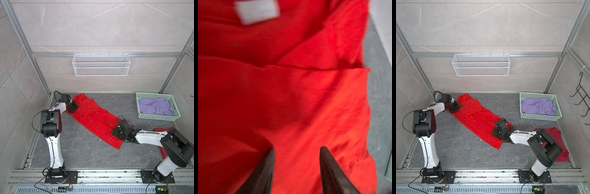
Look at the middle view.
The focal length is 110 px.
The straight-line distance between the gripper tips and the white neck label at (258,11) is eleven centimetres.
